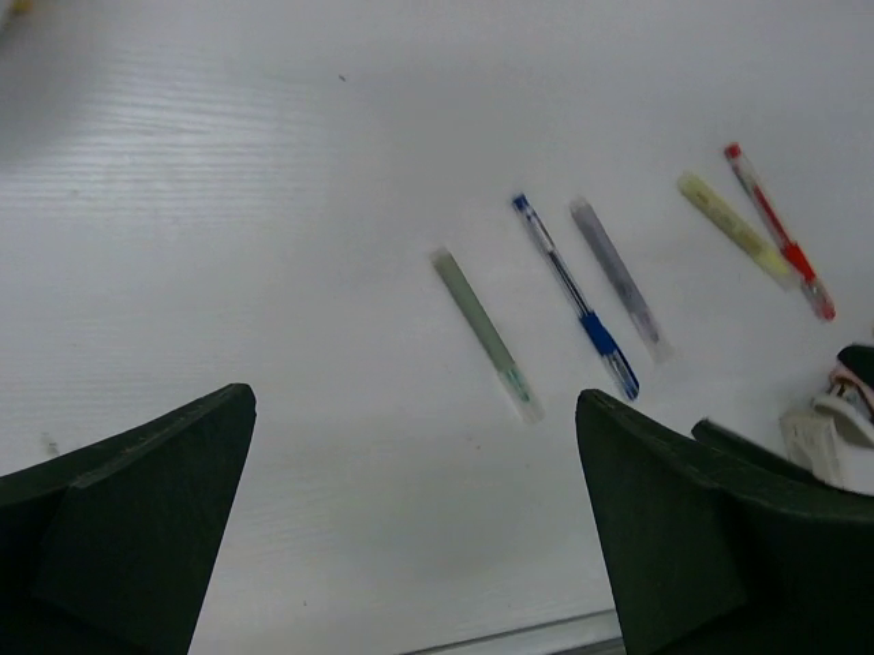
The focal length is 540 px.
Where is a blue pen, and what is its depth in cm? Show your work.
Position in the image: (615, 360)
Opposite edges: (515, 199), (637, 396)
Apparent span = √((637 − 515)² + (396 − 199)²) = 232 px
True span ≈ 14.7 cm
Distance = focal length × true span / apparent span = 540 × 14.7 / 232 = 34.2 cm
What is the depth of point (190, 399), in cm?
27.3
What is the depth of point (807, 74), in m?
0.369
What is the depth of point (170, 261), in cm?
26.6
